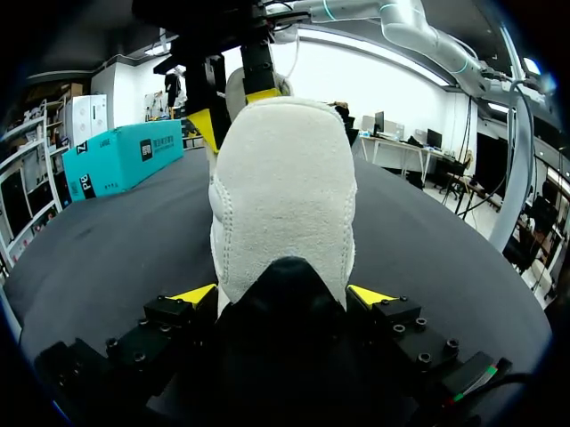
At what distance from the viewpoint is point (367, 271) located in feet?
0.48

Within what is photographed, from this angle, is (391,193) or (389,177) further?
(389,177)

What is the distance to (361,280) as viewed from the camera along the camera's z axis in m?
0.14

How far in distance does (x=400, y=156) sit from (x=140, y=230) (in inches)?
169.00

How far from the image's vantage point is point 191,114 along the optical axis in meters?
0.11

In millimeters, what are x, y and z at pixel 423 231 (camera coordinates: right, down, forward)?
(188, 18, 201)

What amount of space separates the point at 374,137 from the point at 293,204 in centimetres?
324.3

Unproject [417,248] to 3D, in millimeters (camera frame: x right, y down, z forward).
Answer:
(151, 35, 172)

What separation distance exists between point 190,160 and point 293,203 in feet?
2.00

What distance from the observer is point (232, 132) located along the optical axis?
76 millimetres

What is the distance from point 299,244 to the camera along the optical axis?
3.06 inches

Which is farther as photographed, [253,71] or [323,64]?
[323,64]

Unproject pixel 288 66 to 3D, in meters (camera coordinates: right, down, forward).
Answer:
(0.075, -2.469, 2.323)

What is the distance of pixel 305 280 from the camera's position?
0.07m

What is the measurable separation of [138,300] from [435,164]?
197.85 inches

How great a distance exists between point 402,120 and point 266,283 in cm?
429.2

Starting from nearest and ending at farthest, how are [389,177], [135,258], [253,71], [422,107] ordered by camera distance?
[253,71] → [135,258] → [389,177] → [422,107]

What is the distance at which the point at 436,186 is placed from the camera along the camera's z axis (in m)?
3.13

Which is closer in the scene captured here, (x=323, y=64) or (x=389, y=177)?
(x=389, y=177)

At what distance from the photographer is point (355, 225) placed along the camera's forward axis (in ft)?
0.71

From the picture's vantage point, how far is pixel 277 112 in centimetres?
7.3

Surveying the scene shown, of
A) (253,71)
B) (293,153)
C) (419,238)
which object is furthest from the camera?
(419,238)

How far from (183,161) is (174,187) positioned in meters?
0.29
